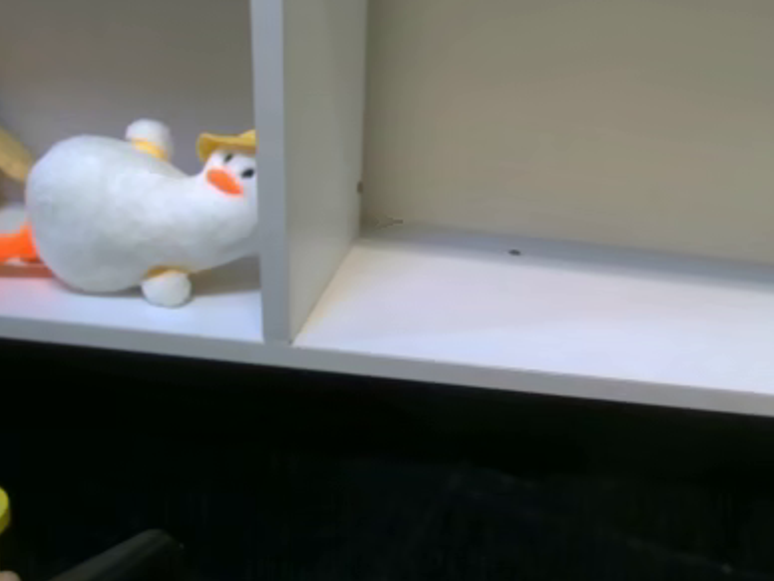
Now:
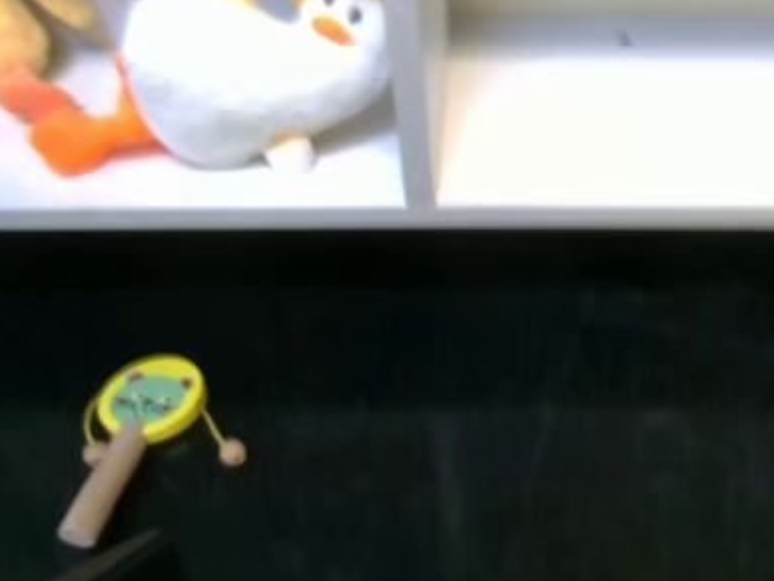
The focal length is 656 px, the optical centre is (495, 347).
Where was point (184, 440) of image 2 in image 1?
out of view
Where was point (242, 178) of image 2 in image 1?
[113, 304]
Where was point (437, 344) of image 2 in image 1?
[284, 502]
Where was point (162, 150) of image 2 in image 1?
[45, 274]
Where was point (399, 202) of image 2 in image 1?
[257, 337]
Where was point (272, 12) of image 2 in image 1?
[181, 168]
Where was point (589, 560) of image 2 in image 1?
out of view
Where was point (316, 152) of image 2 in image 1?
[193, 291]
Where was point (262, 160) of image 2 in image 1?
[138, 291]
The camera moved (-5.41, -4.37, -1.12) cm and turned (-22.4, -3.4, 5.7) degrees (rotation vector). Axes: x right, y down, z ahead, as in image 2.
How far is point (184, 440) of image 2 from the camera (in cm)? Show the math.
Match in image 1: out of view, so can't triangulate
Depth by eye ≈ 31.9 cm
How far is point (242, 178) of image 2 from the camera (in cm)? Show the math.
Match in image 1: (113, 304)
Lens distortion: small
Corrected for the turn = (113, 304) rotated by (22.4, 3.4, -5.7) degrees = (114, 73)
Parallax in x = 114 - 242 = -128 px
Pixels from centre = 114 - 495 = -381 px
Depth = (focal length * move right - pixels from centre * move ahead) / parallax = (656 * (-5.41) - (-381) * (-1.12)) / (-128) = (-3548.96 - 426.72) / (-128) = -3975.68 / (-128) = 31.1 cm
